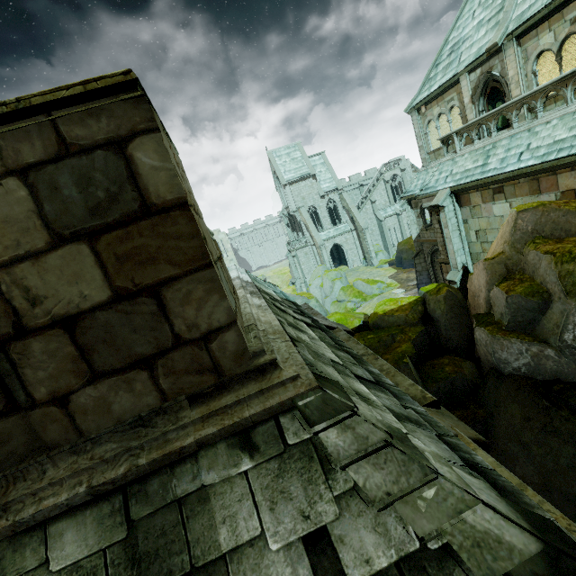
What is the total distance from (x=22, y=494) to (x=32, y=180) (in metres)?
1.78

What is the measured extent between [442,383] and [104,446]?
11446 millimetres

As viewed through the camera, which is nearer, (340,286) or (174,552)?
(174,552)

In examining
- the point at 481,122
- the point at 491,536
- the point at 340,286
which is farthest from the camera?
the point at 340,286

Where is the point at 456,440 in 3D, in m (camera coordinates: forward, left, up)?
(2.56, -1.50, -1.36)

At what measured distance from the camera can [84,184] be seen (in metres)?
1.60

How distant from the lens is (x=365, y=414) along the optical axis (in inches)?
71.2

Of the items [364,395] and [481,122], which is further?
[481,122]

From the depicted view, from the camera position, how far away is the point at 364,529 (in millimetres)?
1537

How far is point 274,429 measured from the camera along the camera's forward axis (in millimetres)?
1752

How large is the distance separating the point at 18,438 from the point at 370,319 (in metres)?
14.0

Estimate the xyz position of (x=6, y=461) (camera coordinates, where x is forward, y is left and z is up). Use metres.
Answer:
(1.74, 1.70, -1.05)

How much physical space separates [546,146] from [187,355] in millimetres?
14362

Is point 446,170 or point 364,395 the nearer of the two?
point 364,395

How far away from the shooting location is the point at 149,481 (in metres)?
1.66

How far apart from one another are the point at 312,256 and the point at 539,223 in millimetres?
36267

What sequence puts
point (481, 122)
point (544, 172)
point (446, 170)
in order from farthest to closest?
point (446, 170) > point (481, 122) > point (544, 172)

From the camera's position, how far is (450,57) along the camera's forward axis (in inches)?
673

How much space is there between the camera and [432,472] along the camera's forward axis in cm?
161

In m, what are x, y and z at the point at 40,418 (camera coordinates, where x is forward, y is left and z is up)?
(1.73, 1.48, -0.78)

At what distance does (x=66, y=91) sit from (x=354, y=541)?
2818 millimetres

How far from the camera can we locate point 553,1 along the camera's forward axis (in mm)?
11102

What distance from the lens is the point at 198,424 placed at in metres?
1.80
